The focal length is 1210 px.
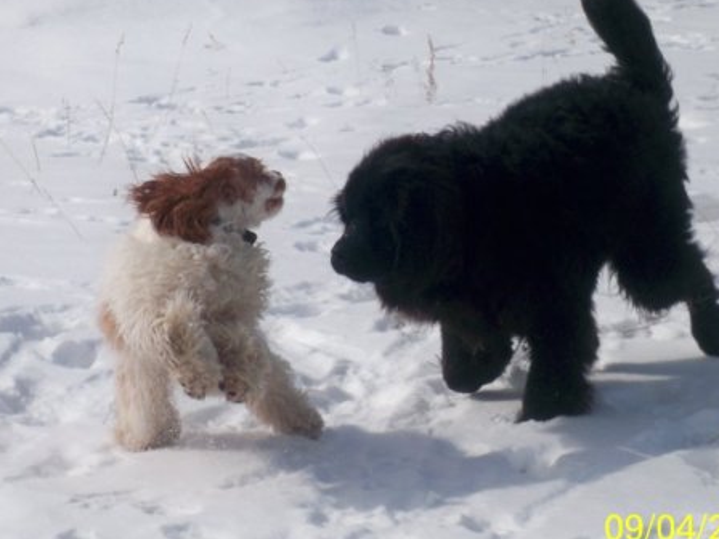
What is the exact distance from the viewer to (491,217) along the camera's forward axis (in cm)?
376

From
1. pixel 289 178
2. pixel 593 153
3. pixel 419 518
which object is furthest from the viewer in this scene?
pixel 289 178

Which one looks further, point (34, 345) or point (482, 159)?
point (34, 345)

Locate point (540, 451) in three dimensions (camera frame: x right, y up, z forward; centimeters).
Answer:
(55, -56, 371)

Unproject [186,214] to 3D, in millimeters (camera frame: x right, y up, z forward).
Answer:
(-513, 165, 3627)

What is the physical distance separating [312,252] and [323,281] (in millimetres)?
357

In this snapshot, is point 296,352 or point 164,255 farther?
point 296,352

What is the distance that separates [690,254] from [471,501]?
142 centimetres

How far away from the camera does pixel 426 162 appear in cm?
368

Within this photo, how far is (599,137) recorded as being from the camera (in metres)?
4.01

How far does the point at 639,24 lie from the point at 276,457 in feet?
6.62

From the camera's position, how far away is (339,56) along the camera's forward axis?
884 centimetres

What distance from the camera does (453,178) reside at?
3.71 m

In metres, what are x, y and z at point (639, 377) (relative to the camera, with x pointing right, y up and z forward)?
(1.00, -0.39, 4.29)

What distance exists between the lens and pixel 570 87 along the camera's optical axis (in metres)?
4.20

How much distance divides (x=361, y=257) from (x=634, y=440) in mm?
1004

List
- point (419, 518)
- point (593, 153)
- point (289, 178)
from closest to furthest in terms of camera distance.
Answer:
point (419, 518) < point (593, 153) < point (289, 178)

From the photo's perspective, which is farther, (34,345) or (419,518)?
(34,345)

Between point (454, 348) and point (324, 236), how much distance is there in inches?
69.2

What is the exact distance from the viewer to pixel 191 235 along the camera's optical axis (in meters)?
3.64

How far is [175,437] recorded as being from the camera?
12.9 feet

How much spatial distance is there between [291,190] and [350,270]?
2780mm

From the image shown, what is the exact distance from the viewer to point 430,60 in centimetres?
832
